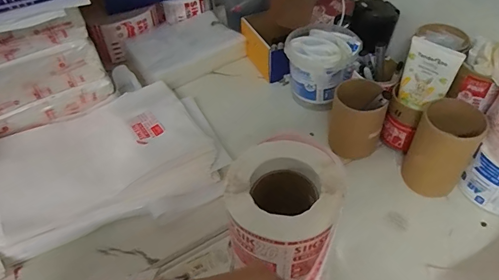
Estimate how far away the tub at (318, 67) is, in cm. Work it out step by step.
Edge pixels: (321, 25), (321, 109)
Physical size ≈ 15.6 cm
Size in the image = 109 − 25 = 84 px
Focal length ≈ 380 px
Depth = focal length × physical size ÷ size in the image = 380 × 15.6 ÷ 84 = 70.6 cm
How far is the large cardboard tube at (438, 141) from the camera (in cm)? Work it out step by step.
Edge pixels: (465, 102), (418, 194)
Physical size ≈ 14.9 cm
Size in the image = √((465 − 418)² + (194 − 102)²) = 103 px
Depth = focal length × physical size ÷ size in the image = 380 × 14.9 ÷ 103 = 55.0 cm
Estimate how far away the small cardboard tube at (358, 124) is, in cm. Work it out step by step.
Edge pixels: (368, 80), (346, 161)
Physical size ≈ 13.7 cm
Size in the image = √((368 − 346)² + (161 − 80)²) = 84 px
Depth = focal length × physical size ÷ size in the image = 380 × 13.7 ÷ 84 = 62.0 cm
